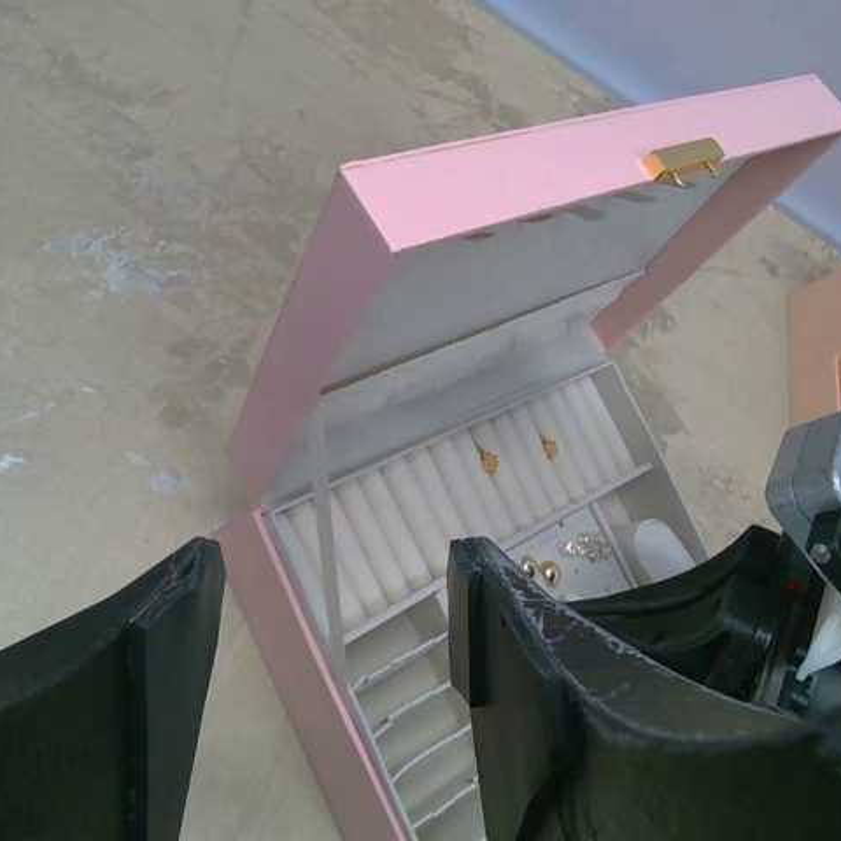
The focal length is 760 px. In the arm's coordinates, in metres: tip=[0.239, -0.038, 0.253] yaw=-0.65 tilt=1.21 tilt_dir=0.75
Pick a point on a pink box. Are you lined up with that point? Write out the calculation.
Pink box: at (442, 424)
Going straight down, the gripper lands at: (149, 637)
Error right in the picture ≈ 0.118 m
Error up in the picture ≈ 0.100 m
Picture right, in the arm's axes = (cos(yaw), sin(yaw)) = (cos(-0.65), sin(-0.65)) = (0.796, -0.605)
Picture up, in the arm's axes = (-sin(yaw), cos(yaw)) = (0.605, 0.796)
Move = error right × picture right + error up × picture up = 0.118 × (0.796, -0.605) + 0.100 × (0.605, 0.796) = (0.154, 0.008) m
New position = tip + move = (0.239, -0.038) + (0.154, 0.008) = (0.393, -0.030) m
Length of the move = √(0.154² + 0.008²) = 0.154 m
Lined up (within 0.02 m)? 0.154 ≥ 0.02, so no
